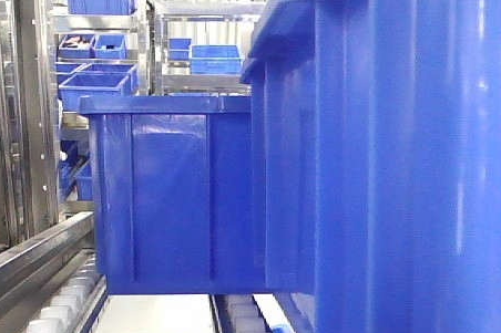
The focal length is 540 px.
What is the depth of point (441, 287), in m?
0.155
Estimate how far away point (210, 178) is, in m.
0.497
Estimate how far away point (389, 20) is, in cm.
16.7
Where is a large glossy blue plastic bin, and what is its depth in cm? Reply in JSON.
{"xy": [180, 188], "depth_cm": 50.0}
